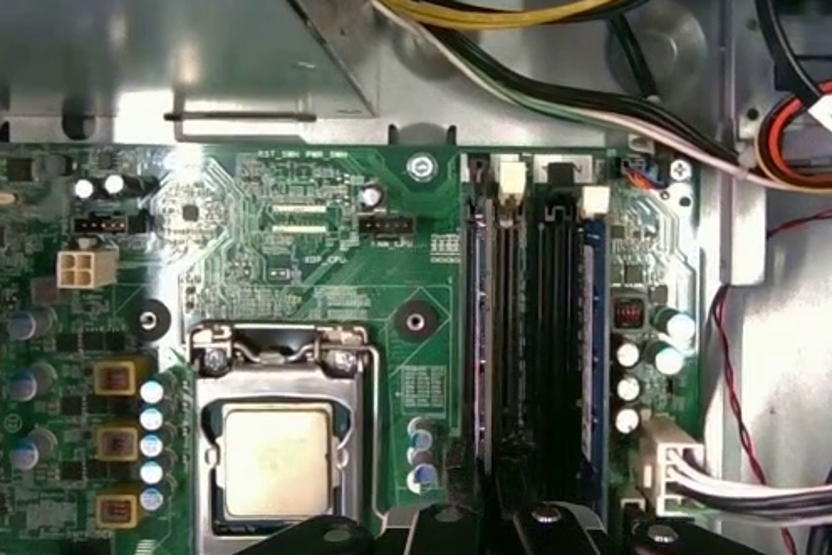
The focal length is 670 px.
What gripper opening do I need for the square silver processor at pixel (275, 446)? No need to be exact.
-> 3 cm
From the square silver processor at pixel (275, 446), how far is the motherboard at pixel (190, 349)? No need to be exact.
-> 4 cm
Depth of the square silver processor at pixel (275, 446) from the viewer?
1: 9 cm
2: 18 cm
-> 2
